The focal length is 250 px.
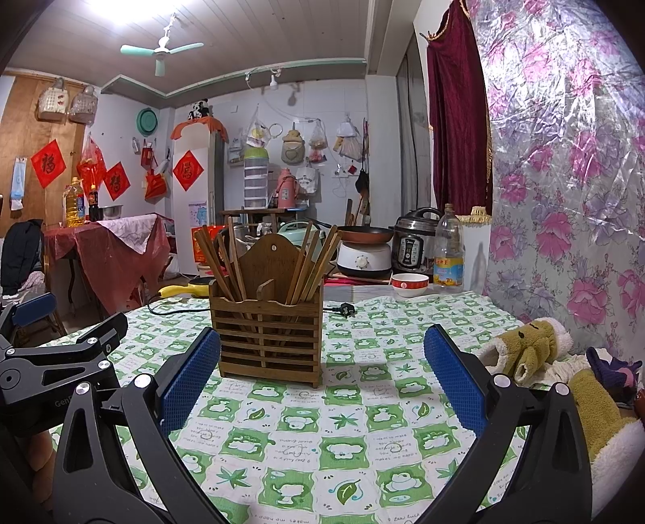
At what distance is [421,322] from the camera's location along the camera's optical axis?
50.1cm

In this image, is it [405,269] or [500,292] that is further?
[405,269]

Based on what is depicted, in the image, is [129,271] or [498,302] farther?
[129,271]

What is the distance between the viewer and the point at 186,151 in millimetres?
2198

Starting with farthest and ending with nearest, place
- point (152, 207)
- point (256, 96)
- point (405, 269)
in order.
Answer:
1. point (152, 207)
2. point (256, 96)
3. point (405, 269)

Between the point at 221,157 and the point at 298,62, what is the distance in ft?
4.364

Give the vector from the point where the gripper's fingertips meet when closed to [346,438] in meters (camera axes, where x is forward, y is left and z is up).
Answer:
(0.069, -0.023, -0.142)

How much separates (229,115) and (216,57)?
84.4 centimetres

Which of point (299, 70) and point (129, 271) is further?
point (299, 70)

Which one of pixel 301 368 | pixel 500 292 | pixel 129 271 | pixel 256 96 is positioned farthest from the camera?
pixel 256 96

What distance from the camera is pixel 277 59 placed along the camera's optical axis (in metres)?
1.787

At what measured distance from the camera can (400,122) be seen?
81.56 inches

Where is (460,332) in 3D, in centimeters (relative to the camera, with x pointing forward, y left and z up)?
(42.6, -27.6, -14.8)

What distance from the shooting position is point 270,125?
7.844ft

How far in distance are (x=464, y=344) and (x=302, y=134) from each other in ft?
8.277

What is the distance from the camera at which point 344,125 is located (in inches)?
90.04

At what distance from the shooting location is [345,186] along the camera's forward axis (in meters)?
2.455

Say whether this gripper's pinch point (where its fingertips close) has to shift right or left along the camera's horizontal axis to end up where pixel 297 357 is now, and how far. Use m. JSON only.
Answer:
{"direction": "left", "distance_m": 0.034}

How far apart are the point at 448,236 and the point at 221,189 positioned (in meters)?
2.452

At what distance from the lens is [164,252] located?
1.795 m

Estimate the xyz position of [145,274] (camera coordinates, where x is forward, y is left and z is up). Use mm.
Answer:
(1628, 1433, -128)

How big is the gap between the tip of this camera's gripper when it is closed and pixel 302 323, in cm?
16.6

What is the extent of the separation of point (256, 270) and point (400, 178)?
2.170 m

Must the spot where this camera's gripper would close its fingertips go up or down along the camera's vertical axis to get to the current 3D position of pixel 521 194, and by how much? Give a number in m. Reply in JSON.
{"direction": "up", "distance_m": 0.202}

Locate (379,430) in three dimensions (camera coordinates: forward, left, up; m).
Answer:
(0.206, -0.058, -0.177)

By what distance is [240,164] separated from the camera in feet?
8.177

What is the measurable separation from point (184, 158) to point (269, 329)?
8.705 ft
